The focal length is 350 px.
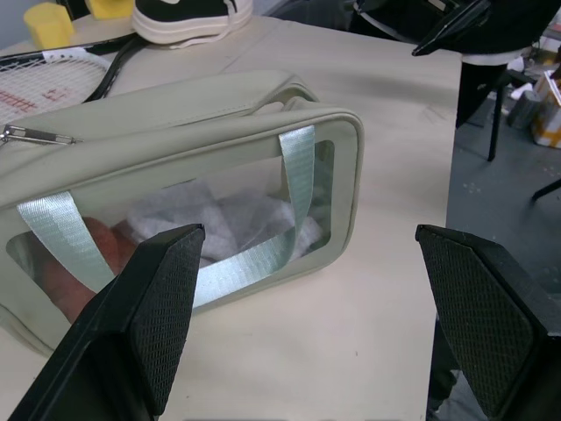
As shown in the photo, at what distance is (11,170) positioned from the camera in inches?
6.47

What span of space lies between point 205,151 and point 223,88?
73 mm

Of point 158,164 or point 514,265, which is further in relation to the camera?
point 158,164

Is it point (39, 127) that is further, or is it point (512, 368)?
point (39, 127)

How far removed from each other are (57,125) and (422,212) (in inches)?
12.87

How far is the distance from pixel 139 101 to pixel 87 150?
2.53 inches

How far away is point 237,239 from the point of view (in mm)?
247

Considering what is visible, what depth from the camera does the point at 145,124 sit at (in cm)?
21.2

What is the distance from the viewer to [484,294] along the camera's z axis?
0.071m

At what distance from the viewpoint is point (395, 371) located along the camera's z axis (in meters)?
0.252

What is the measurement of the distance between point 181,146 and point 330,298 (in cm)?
18.0

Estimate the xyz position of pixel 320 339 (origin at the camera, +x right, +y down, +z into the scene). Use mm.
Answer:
(30, 100, 267)

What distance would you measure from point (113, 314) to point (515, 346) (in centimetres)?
7.2

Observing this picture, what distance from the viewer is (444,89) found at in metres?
0.566

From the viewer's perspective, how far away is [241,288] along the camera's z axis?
0.256 m

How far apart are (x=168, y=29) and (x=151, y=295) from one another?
0.644m

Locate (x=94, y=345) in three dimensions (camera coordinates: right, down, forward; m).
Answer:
(-0.031, 0.022, 0.057)

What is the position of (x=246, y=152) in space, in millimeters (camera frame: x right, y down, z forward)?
(-20, -34, 199)

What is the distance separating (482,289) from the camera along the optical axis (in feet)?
0.234

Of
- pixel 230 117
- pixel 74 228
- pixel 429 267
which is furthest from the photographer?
pixel 230 117

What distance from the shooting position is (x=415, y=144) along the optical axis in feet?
1.473

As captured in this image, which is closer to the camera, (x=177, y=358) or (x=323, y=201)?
(x=177, y=358)

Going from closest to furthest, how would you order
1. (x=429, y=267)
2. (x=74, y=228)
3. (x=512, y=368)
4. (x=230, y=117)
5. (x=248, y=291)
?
(x=512, y=368), (x=429, y=267), (x=74, y=228), (x=230, y=117), (x=248, y=291)
